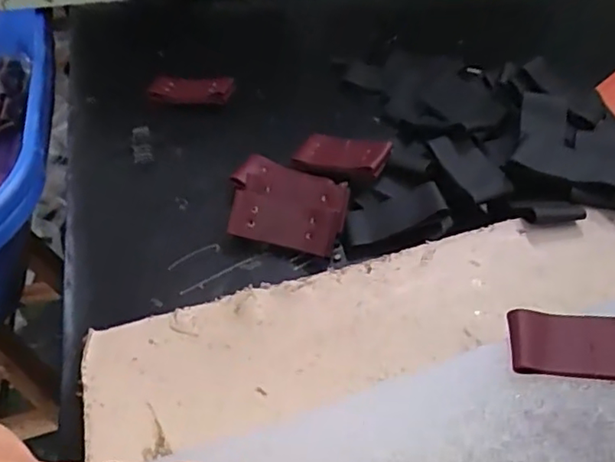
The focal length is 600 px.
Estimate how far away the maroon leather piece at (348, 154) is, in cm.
38.5
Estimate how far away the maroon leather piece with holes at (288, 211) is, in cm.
35.9
